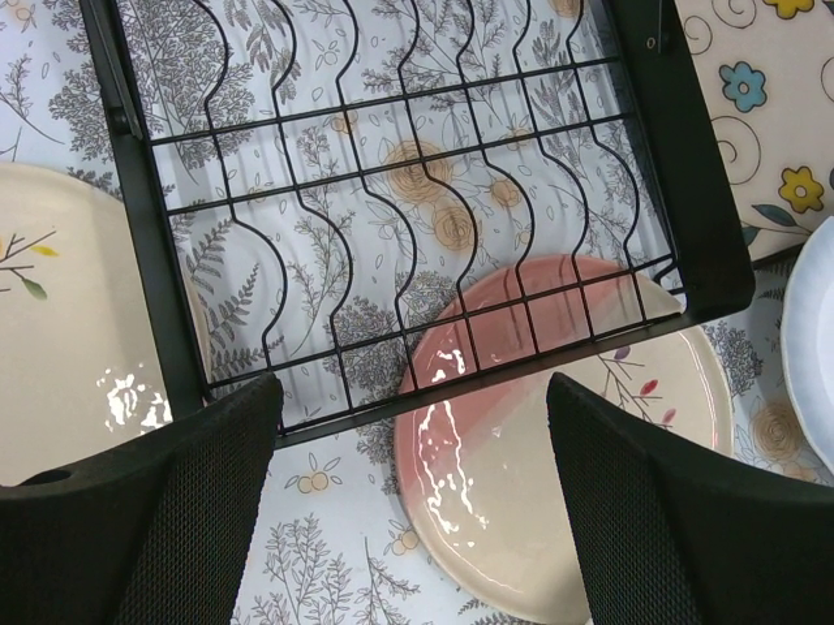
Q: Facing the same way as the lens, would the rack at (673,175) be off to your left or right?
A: right
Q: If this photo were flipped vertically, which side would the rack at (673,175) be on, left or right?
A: right
